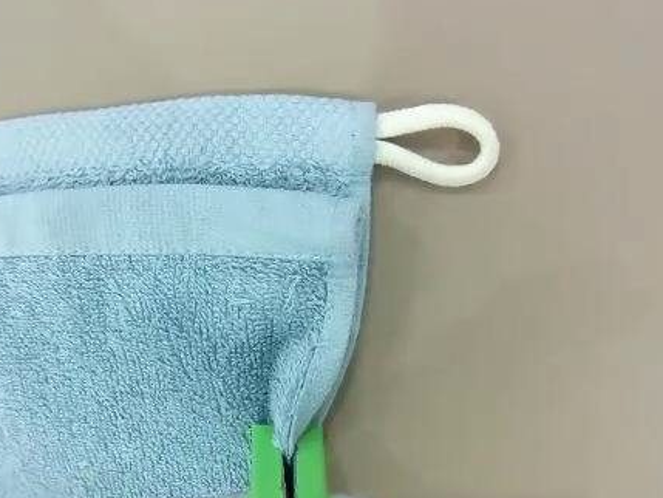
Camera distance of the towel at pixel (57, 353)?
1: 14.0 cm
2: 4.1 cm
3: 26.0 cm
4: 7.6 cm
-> 1: 14.0 cm
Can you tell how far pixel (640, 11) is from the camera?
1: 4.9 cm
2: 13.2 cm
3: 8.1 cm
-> 2: 13.2 cm
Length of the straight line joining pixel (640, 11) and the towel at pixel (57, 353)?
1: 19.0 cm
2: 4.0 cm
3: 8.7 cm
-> 1: 19.0 cm
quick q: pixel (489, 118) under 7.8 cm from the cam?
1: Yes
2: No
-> 2: No
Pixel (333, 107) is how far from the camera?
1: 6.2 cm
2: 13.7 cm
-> 2: 13.7 cm
